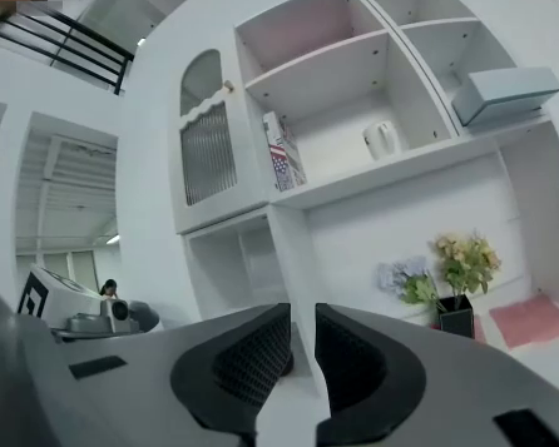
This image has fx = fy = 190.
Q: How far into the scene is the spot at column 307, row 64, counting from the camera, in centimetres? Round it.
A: The camera is 38 centimetres from the spot at column 307, row 64.
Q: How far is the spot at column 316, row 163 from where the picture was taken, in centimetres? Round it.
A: 60 centimetres, roughly.
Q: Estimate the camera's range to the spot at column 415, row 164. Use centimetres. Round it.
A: 34 centimetres or so.
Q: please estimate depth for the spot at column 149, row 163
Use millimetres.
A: 1031 millimetres, roughly.
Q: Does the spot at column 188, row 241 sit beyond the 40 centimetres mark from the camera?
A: Yep
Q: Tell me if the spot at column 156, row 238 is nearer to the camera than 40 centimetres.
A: Nope
